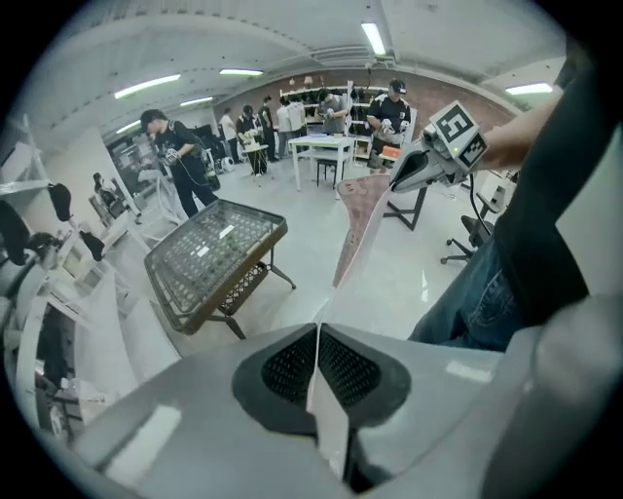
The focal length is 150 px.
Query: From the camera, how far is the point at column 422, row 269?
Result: about 125.3 centimeters
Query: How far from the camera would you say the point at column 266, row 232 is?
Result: about 67.1 centimeters
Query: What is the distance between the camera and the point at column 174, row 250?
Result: about 62.6 centimeters
